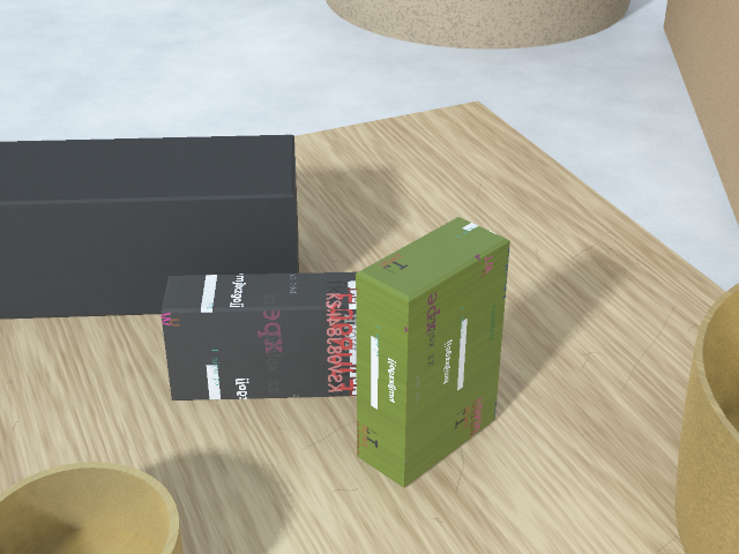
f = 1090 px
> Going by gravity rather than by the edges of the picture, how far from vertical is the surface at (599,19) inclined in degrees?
~11 deg.
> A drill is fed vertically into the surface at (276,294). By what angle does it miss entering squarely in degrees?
~0 deg.
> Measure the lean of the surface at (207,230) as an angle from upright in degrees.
~0 deg.
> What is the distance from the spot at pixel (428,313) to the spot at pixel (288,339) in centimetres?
~6 centimeters.
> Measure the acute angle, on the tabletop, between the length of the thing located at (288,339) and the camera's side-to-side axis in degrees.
~2 deg.
